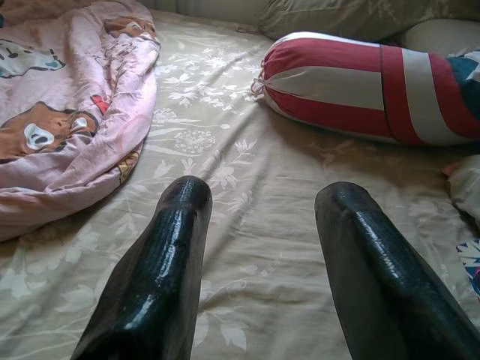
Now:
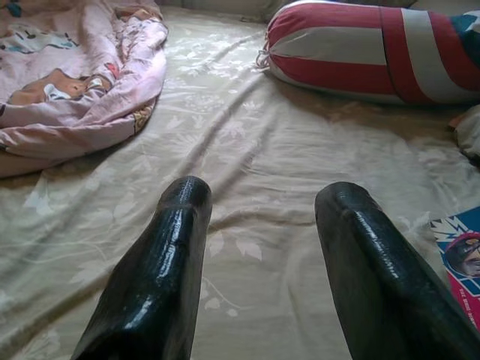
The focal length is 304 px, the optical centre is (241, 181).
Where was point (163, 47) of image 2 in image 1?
[154, 67]
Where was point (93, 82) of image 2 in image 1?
[77, 122]
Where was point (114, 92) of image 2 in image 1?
[99, 140]
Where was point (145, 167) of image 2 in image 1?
[130, 229]
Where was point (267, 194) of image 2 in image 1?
[255, 263]
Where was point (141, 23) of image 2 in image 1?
[131, 41]
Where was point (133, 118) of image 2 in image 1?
[119, 171]
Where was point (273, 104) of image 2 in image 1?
[266, 143]
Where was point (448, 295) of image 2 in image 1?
on the gripper
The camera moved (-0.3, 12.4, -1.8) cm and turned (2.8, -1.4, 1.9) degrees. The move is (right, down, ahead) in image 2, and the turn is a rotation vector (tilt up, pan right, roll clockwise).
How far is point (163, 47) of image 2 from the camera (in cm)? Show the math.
Match in image 1: (154, 67)
Lens distortion: small
With the camera's turn undone = (154, 67) rotated by (-2.8, 1.4, -1.9) degrees = (160, 87)
Shift in y = 87 - 47 = 40 px
Pixels from centre = 87 - 181 = -94 px
Depth = (focal length * move down - pixels from centre * move ahead) / shift = (304 * 12.4 - (-94) * (-1.8)) / 40 = (3769.6 - 169.2) / 40 = 3600.4 / 40 = 90.0 cm
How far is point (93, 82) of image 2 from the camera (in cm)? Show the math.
Match in image 1: (77, 122)
Lens distortion: small
With the camera's turn undone = (77, 122) rotated by (-2.8, 1.4, -1.9) degrees = (86, 143)
Shift in y = 143 - 82 = 61 px
Pixels from centre = 143 - 181 = -38 px
Depth = (focal length * move down - pixels from centre * move ahead) / shift = (304 * 12.4 - (-38) * (-1.8)) / 61 = (3769.6 - 68.4) / 61 = 3701.2 / 61 = 60.7 cm
